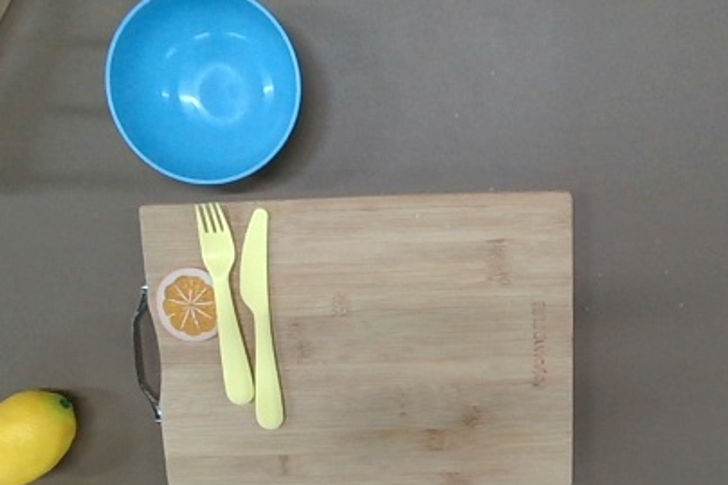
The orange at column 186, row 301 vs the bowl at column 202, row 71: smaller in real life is the orange.
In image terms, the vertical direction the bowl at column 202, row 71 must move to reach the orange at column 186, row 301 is down.
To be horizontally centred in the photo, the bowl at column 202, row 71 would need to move right.
